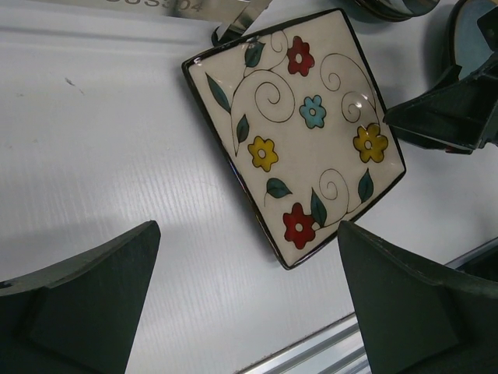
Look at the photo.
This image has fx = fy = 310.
What lateral offset do the fingertips have to make up to be aligned with the plate at (x=299, y=133)?
right: 52 millimeters
In this picture, how far from the camera is the plate at (x=299, y=133)?
approximately 317 millimeters
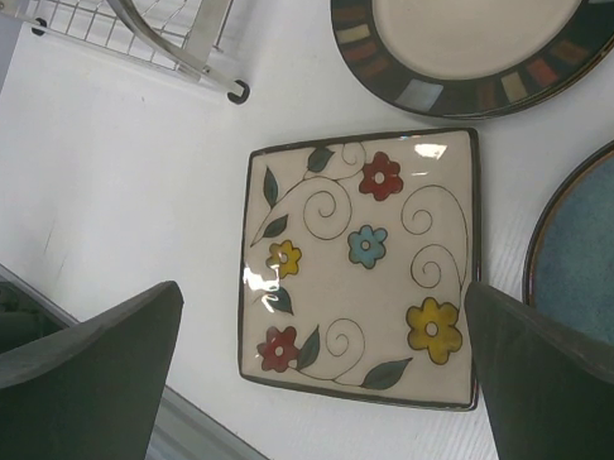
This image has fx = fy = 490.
What lateral offset do the fingertips have to make up to be aligned with the square plate at (x=360, y=262)?
right: 32 millimeters
In this picture, how far from the camera is the square plate at (x=360, y=262)?
approximately 417 millimeters
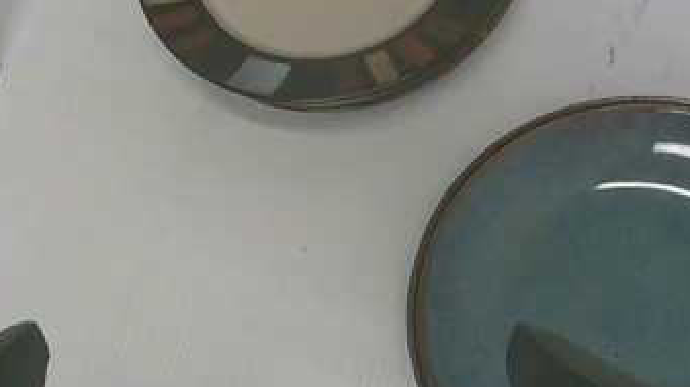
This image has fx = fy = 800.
What lateral offset do the fingertips have to make up to be aligned with the teal plate at (x=664, y=295)?
right: 189 millimeters
In this picture, how far from the camera is the teal plate at (x=664, y=295)?
approximately 385 millimeters
